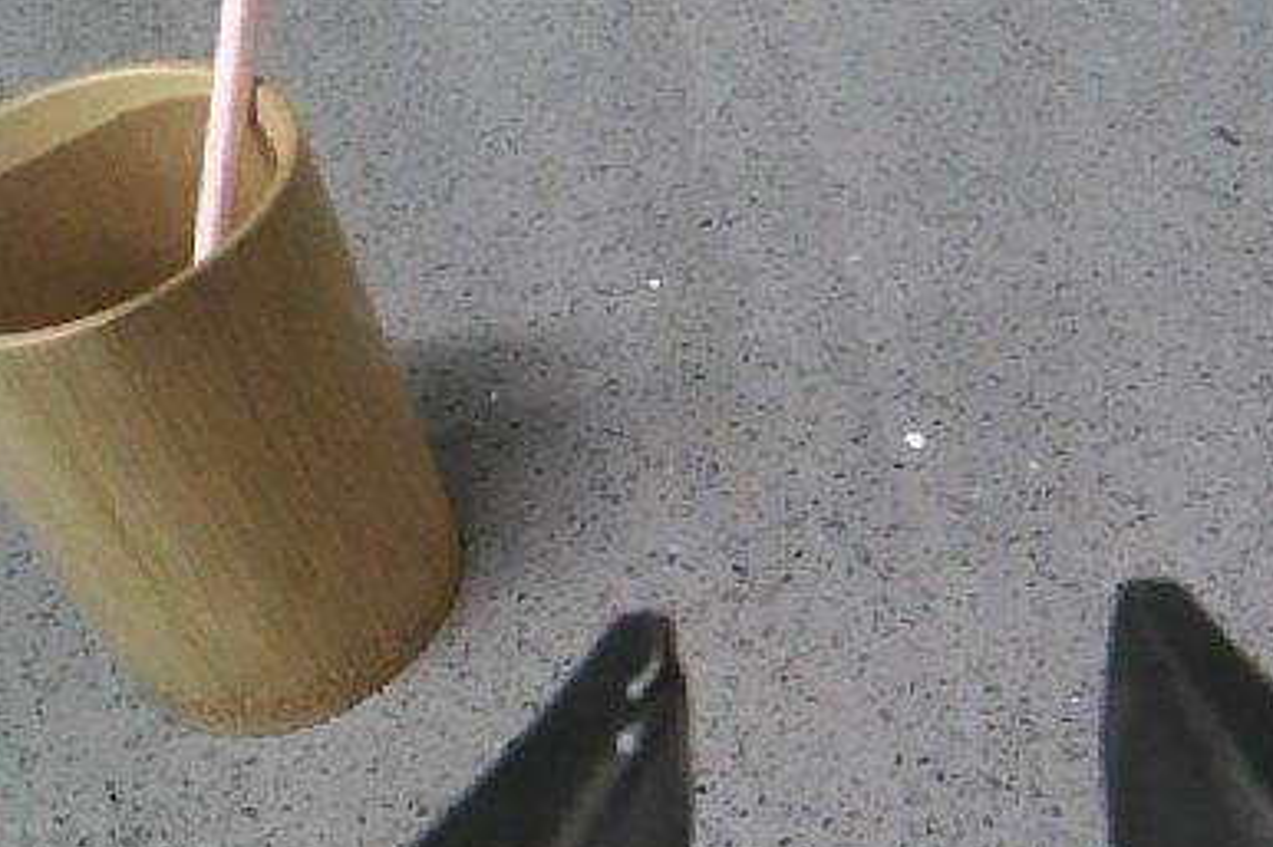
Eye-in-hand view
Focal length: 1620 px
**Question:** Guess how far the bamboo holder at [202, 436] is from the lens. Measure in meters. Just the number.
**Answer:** 0.300

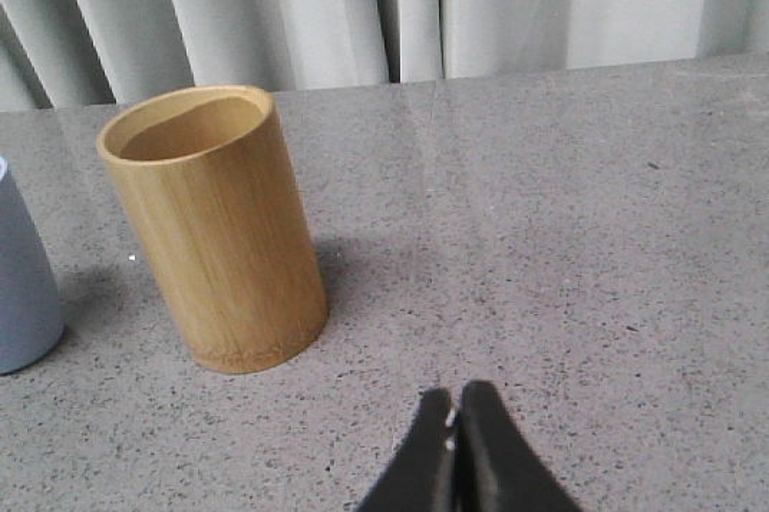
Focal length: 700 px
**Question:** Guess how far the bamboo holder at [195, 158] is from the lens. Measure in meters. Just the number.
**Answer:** 0.301

